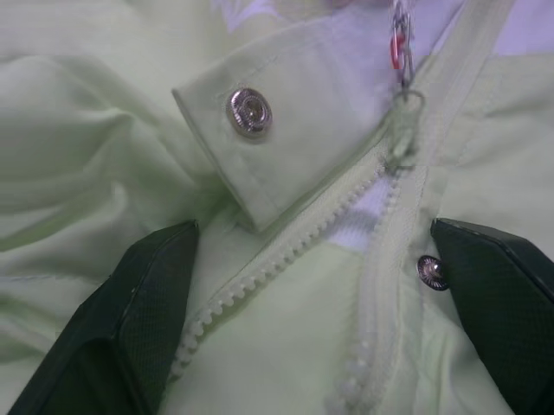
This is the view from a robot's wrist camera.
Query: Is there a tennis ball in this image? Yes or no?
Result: no
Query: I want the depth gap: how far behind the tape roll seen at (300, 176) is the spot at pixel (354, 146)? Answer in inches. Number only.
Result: no tape roll in this image
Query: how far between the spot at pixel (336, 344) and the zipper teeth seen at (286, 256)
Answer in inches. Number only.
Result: 1.0
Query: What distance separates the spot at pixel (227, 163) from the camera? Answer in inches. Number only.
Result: 3.3
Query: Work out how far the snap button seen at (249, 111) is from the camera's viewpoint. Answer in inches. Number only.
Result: 3.3
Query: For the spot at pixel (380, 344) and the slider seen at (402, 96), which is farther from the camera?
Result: slider seen at (402, 96)
